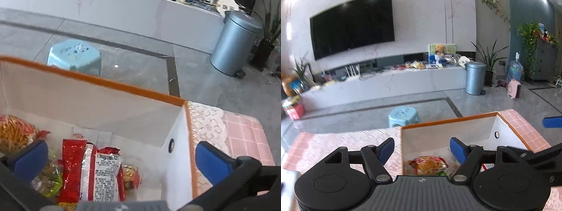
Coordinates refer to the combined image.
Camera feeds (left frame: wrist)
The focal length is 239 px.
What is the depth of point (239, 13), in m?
1.38
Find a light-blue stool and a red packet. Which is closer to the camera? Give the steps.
Light-blue stool: pixel (73, 55), depth ≈ 104.2 cm
Red packet: pixel (70, 171), depth ≈ 28.2 cm
Compare the depths: 28.2 < 104.2
Closer: red packet
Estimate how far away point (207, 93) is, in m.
1.31
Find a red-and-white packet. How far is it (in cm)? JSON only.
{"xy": [105, 173], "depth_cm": 28.2}
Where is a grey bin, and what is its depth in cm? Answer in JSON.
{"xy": [235, 42], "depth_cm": 139.0}
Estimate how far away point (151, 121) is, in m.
0.37
